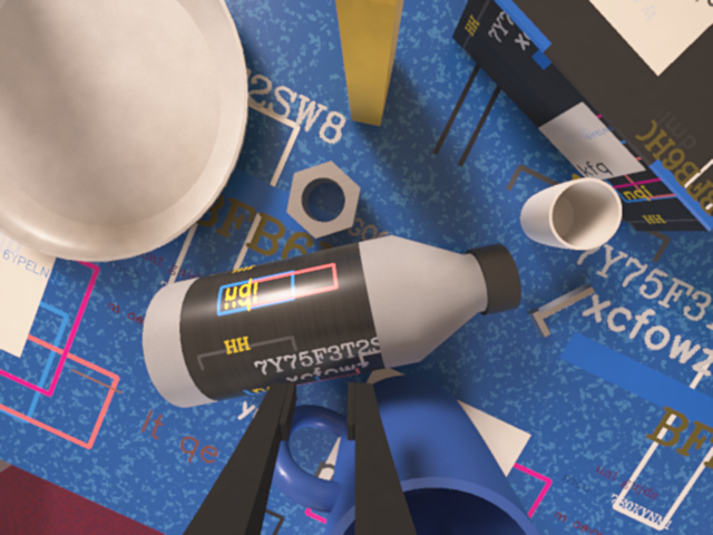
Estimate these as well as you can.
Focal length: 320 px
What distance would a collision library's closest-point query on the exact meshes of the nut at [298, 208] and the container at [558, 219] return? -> 8.2 cm
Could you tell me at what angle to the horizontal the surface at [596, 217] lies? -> 88 deg
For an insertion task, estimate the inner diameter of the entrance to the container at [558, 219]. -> 2.8 cm
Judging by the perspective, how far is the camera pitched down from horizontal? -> 83 deg
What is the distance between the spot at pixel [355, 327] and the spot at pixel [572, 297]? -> 12.1 cm
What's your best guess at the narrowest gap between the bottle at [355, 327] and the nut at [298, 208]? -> 0.8 cm
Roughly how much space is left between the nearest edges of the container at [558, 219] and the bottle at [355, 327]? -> 2.2 cm
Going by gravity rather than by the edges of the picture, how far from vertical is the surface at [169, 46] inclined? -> 90 deg
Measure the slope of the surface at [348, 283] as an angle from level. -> 32 deg
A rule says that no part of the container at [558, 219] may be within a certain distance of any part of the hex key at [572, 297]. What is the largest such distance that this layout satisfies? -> 2.6 cm
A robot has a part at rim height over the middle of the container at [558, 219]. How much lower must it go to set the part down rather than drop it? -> 2.8 cm
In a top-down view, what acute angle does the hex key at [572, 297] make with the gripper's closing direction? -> 29 deg
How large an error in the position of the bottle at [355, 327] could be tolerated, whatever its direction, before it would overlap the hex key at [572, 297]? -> 2.9 cm
